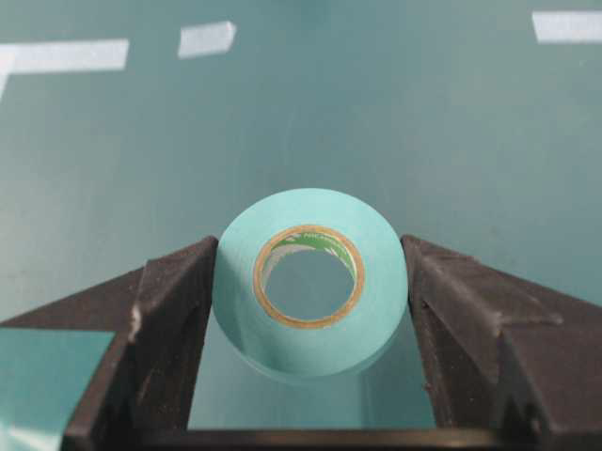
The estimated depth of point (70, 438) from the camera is 7.8 centimeters.
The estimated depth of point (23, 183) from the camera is 26.3 centimeters.
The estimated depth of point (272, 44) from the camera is 29.0 centimeters.
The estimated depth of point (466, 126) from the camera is 26.1 centimeters.
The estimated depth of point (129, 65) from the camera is 29.0 centimeters.
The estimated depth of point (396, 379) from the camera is 21.4 centimeters.
